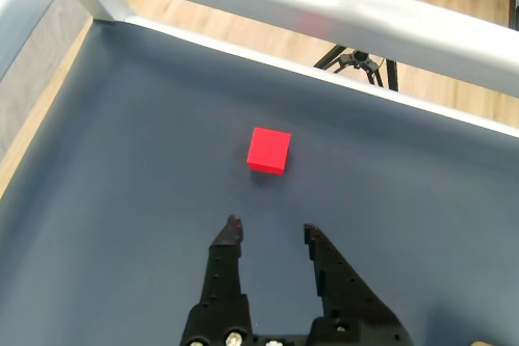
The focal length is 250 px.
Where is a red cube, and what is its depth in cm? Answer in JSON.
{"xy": [269, 149], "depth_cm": 21.1}
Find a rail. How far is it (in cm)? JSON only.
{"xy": [378, 14], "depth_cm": 16.0}
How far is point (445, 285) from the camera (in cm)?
20.7
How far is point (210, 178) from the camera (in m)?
0.227
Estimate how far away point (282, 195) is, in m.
0.223
